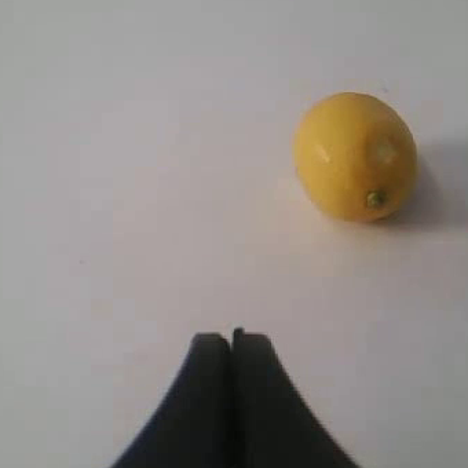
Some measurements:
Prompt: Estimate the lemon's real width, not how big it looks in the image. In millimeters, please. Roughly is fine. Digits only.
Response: 52

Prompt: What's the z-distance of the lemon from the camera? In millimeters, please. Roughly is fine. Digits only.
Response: 282

